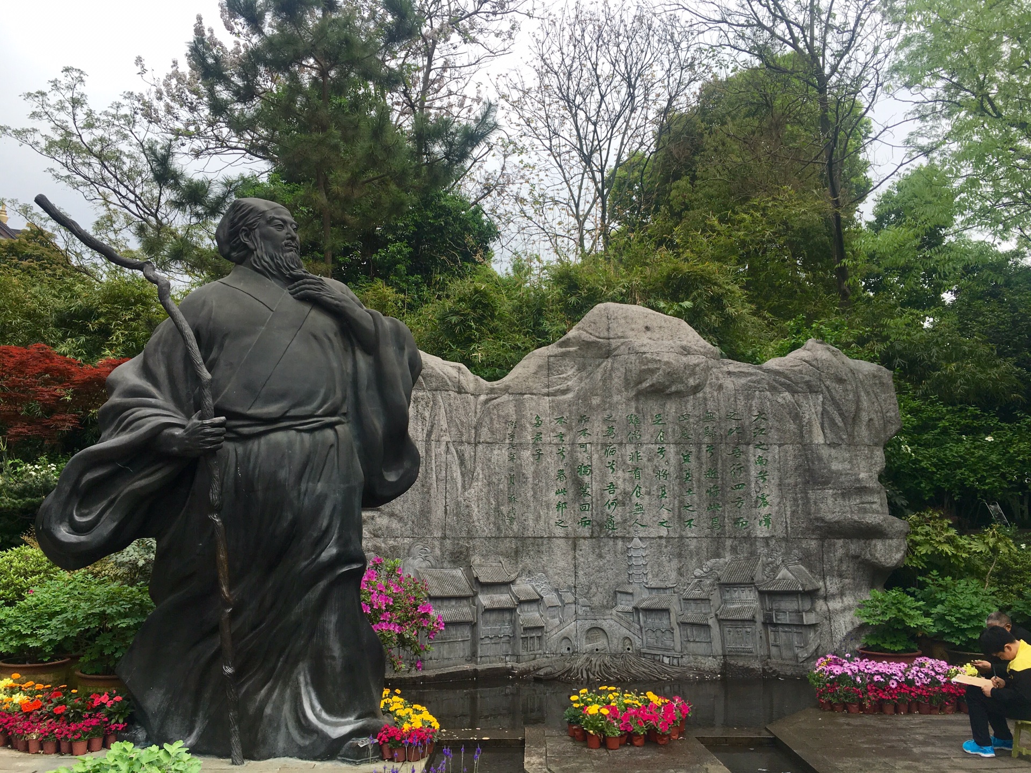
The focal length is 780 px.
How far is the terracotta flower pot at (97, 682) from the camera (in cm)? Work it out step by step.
Opposite edges: (77, 686), (126, 687)
Real size ≈ 30.3 cm
Size in the image = √((126 − 77)² + (687 − 686)²) = 49 px
Distance from the camera = focal length × real size ÷ size in the image = 780 × 30.3 ÷ 49 = 482.3 cm
